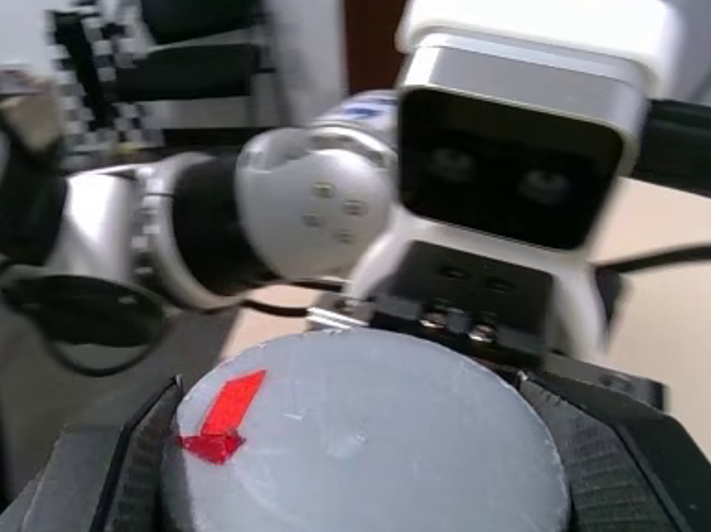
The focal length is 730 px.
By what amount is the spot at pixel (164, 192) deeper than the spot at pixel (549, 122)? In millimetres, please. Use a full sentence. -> The distance from the camera to the spot at pixel (164, 192) exceeds that to the spot at pixel (549, 122) by 159 millimeters.
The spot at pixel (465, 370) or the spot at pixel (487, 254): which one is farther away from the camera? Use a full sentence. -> From the camera's viewpoint, the farther of the spot at pixel (465, 370) and the spot at pixel (487, 254) is the spot at pixel (487, 254).
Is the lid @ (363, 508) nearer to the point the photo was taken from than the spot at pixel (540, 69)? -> Yep.
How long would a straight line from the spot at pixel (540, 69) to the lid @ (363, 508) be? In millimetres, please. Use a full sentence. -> The distance of the spot at pixel (540, 69) from the lid @ (363, 508) is about 87 millimeters.
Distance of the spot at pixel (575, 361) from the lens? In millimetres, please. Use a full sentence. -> From the viewpoint of this photo, the spot at pixel (575, 361) is 152 millimeters away.
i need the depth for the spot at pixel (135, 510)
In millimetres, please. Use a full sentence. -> The spot at pixel (135, 510) appears at a camera distance of 68 millimeters.
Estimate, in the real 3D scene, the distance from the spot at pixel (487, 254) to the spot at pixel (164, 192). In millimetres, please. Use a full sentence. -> In the real scene, the spot at pixel (487, 254) and the spot at pixel (164, 192) are separated by 164 millimeters, point to point.
